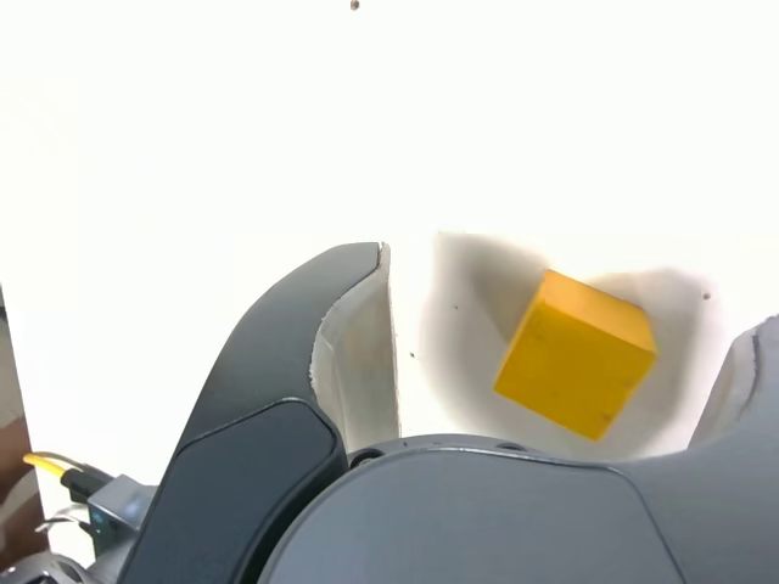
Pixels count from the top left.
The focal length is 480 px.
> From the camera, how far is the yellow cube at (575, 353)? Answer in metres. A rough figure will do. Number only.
0.15
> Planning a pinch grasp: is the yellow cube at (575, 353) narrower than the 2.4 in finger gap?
Yes
